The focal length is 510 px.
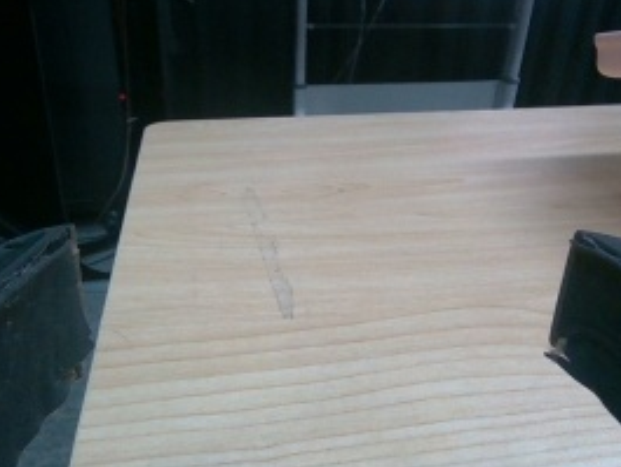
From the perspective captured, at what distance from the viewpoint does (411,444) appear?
0.15m

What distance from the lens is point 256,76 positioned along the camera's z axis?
1270mm

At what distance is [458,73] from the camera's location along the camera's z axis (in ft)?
4.63

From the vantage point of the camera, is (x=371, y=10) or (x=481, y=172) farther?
(x=371, y=10)

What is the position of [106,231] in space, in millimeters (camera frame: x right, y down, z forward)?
(-483, -6, 1170)

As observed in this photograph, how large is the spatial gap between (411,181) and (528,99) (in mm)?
1366

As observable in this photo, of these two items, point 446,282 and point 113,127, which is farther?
point 113,127

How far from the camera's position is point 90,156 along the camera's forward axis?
1107 mm

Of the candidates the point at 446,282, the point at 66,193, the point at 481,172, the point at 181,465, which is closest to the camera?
the point at 181,465

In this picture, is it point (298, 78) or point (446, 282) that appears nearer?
point (446, 282)

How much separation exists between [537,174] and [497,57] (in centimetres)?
119.6

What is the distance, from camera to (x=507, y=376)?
17.8 cm

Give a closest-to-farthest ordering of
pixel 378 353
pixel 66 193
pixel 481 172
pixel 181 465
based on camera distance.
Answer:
pixel 181 465, pixel 378 353, pixel 481 172, pixel 66 193

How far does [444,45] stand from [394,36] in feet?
0.46

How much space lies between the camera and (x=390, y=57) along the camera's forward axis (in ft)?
4.44

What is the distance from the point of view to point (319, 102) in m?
1.21

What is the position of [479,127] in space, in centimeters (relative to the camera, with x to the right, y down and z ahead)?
(14.0, -8.8, 43.7)

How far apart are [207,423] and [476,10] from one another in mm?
1436

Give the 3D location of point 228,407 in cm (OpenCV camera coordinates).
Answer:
(-2.5, 5.2, 15.1)

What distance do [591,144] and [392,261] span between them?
0.27 meters

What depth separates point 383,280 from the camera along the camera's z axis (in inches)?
8.88

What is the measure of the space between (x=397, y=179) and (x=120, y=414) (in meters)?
0.23

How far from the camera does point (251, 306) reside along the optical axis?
0.656 ft
